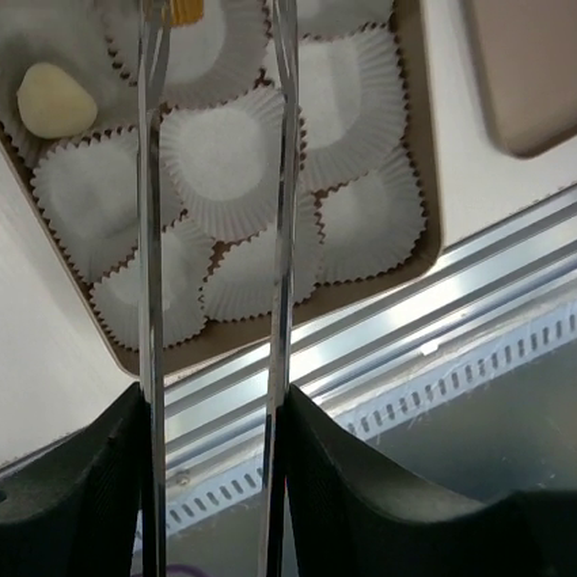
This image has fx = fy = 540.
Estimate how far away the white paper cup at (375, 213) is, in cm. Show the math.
Real size ≈ 5.3 cm
Edge pixels: (324, 224), (421, 205)
Size in the image = √((421 − 324)² + (224 − 205)²) = 99 px
Depth = focal length × real size ÷ size in the image = 540 × 5.3 ÷ 99 = 28.9 cm
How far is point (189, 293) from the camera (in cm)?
29.4
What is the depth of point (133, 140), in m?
0.25
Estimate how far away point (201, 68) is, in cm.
24.7
